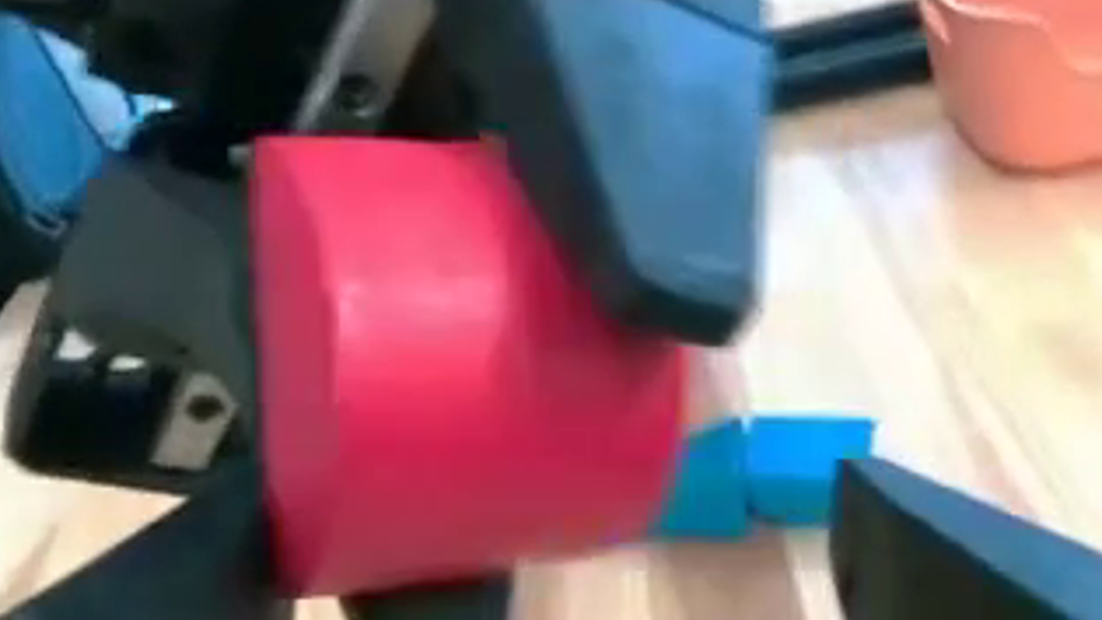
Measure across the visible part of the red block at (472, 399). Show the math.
Physical size: about 3.4 cm
Opposite edges: (462, 145), (479, 568)
Apparent size = sqrt((479 - 462)^2 + (568 - 145)^2) = 423 px
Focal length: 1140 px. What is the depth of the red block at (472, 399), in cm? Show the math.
Distance from the camera = focal length * physical size / apparent size = 1140 * 3.4 / 423 = 9.2 cm
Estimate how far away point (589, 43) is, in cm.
9.1
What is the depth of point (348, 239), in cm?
8.5
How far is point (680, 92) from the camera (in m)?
0.093
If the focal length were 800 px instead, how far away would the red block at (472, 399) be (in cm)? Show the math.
Distance from the camera = focal length * physical size / apparent size = 800 * 3.4 / 423 = 6.4 cm
